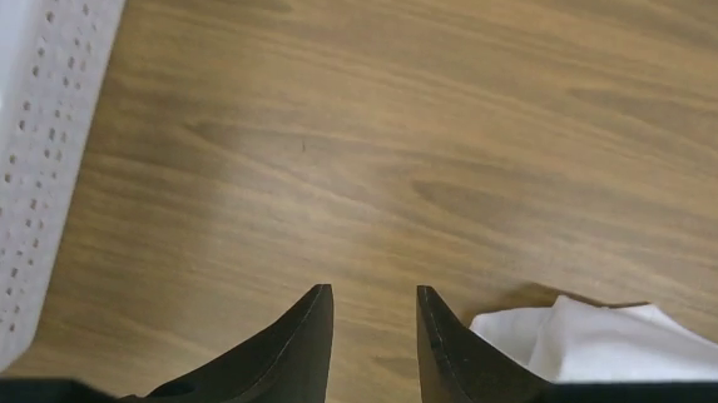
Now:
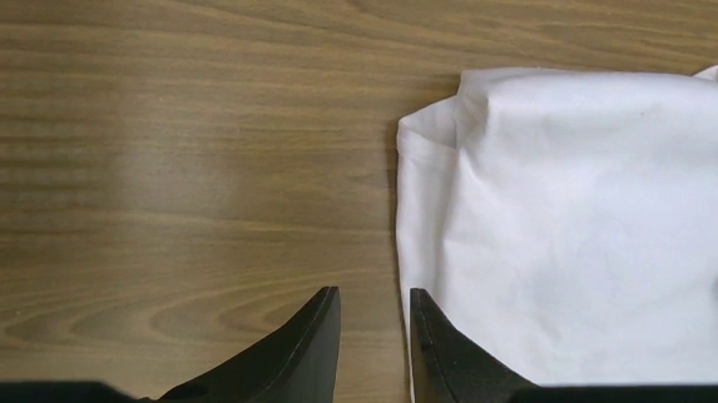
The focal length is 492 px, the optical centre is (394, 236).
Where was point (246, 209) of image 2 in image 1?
hidden
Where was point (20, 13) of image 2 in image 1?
[133, 151]
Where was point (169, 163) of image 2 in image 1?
[210, 300]
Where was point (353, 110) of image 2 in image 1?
[393, 292]
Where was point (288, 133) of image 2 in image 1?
hidden
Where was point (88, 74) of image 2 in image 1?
[167, 209]
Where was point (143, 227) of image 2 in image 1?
[173, 349]
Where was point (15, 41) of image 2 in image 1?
[122, 173]
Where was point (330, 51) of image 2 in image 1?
[384, 231]
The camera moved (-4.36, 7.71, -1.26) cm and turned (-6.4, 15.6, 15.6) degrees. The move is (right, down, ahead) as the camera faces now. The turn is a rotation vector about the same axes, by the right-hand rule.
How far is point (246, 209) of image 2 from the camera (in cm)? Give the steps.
In image 1: hidden, so can't triangulate
Depth by eye ~ 25.5 cm
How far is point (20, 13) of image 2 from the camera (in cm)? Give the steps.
In image 1: (133, 151)
Lens distortion: small
With the camera's turn undone = (133, 151) rotated by (6.4, -15.6, -15.6) degrees = (-107, 181)
Shift in y = 181 - 13 = 168 px
Pixels from centre = 181 - 236 = -55 px
Depth = (focal length * move down - pixels from centre * move ahead) / shift = (492 * 7.71 - (-55) * (-1.26)) / 168 = (3793.32 - 69.3) / 168 = 3724.02 / 168 = 22.2 cm
